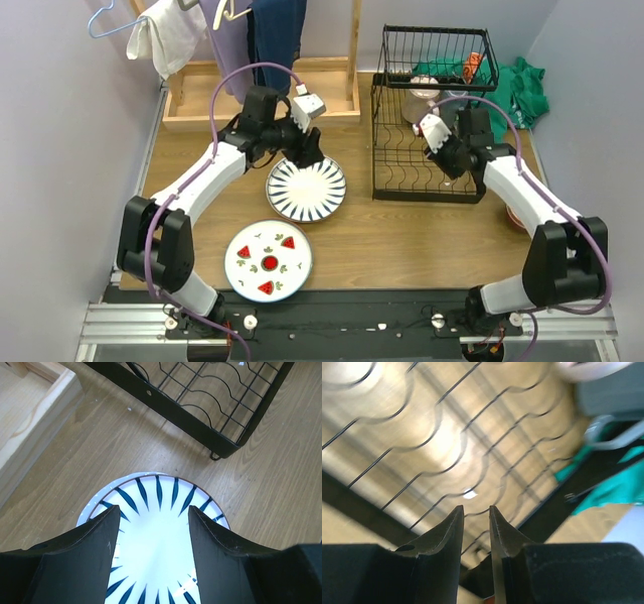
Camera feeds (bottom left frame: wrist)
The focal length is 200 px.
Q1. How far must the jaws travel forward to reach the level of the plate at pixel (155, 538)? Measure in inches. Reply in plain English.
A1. The plate at pixel (155, 538) lies ahead of the gripper tips, along the gripper axis, by 1.4 in.

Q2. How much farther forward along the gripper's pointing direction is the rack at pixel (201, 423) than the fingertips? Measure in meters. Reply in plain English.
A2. Counting only the direction the gripper points, the rack at pixel (201, 423) is ahead of the jaw tips by 0.157 m.

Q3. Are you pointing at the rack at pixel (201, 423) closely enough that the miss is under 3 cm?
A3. No.

